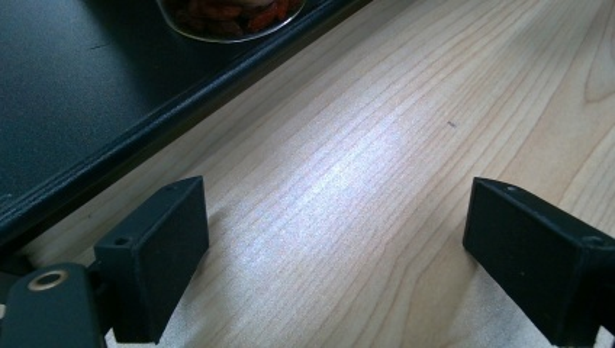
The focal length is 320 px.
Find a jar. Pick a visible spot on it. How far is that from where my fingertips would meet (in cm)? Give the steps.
Where the fingertips would meet: pixel (334, 195), depth ~ 11.4 cm
Jar: pixel (213, 21), depth ~ 12.3 cm
Forward = object depth - fingertip depth = 12.3 - 11.4 = 0.9 cm
Right of the fingertips ~ -4.6 cm
Down from the fingertips ~ -6.8 cm
Distance = sqrt(forward**2 + right**2 + down**2) = sqrt(0.9**2 + (-4.6)**2 + (-6.8)**2) = 8.3 cm
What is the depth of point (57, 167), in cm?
10.5
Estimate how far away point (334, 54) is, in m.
0.14
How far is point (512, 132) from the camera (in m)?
0.12
